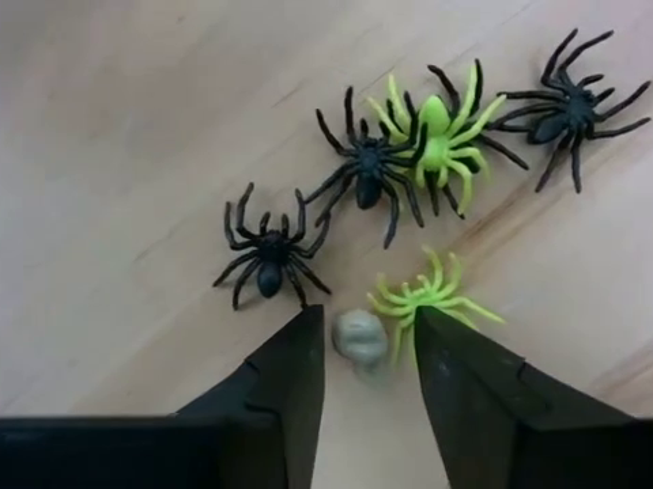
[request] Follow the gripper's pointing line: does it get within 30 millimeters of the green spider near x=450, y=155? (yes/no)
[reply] No
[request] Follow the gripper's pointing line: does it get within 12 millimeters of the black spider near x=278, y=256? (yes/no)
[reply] No
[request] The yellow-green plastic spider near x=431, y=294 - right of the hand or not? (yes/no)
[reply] Yes
